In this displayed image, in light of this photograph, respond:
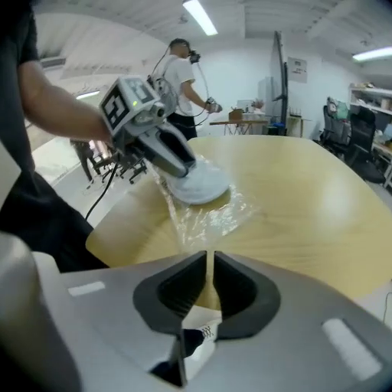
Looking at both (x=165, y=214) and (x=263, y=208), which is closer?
(x=263, y=208)

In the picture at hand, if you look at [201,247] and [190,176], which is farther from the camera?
[190,176]

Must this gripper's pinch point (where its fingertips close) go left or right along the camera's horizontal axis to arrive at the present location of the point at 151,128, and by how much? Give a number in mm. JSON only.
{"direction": "left", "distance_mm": 87}

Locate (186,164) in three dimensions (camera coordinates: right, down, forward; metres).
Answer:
(-0.019, -0.061, 0.225)

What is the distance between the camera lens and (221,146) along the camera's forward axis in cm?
39.9

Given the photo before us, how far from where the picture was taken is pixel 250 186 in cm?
20.4

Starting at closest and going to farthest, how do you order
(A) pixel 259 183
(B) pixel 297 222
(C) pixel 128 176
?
(B) pixel 297 222 → (A) pixel 259 183 → (C) pixel 128 176

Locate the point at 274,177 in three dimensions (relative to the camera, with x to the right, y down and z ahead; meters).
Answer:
(0.164, -0.038, 0.206)

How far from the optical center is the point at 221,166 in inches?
11.08

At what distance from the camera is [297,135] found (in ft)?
6.641

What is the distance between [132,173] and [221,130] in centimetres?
247.7

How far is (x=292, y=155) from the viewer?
0.269 m

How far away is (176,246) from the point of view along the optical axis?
0.143 metres

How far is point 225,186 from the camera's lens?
18.9 centimetres

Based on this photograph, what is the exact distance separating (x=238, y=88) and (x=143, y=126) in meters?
3.304

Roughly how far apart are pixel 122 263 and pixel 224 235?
146mm

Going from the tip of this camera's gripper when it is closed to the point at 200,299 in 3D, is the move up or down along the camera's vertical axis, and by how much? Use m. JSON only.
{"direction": "down", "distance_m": 0.051}

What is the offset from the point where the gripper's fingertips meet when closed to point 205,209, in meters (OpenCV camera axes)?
(0.008, -0.030, 0.077)

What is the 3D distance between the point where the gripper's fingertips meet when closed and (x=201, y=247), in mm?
32

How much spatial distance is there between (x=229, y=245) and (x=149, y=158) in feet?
0.590

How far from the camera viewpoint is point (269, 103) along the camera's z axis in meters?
1.588

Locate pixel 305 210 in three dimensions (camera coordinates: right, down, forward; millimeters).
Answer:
(168, 24, 131)

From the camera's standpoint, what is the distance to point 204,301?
0.090 metres

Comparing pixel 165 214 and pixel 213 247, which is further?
pixel 165 214

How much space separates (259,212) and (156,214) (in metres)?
0.165

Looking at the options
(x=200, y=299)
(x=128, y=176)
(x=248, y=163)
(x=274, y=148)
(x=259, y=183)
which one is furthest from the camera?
(x=128, y=176)

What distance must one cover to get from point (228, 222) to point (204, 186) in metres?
0.070
